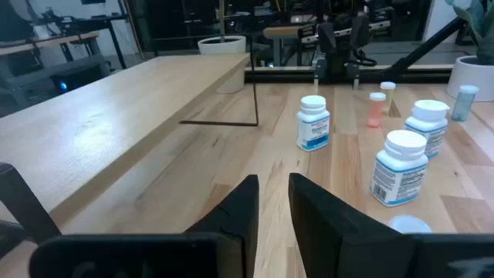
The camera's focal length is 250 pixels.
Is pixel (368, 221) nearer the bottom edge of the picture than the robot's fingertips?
yes
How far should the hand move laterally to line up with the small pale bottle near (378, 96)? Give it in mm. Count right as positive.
220
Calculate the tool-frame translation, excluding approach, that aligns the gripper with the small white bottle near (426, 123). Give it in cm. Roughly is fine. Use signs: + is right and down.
(24, 4)
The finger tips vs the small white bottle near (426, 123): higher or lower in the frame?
lower
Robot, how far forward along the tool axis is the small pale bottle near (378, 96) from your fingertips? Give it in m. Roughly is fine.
0.35
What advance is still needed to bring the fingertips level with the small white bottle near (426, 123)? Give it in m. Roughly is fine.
0.24
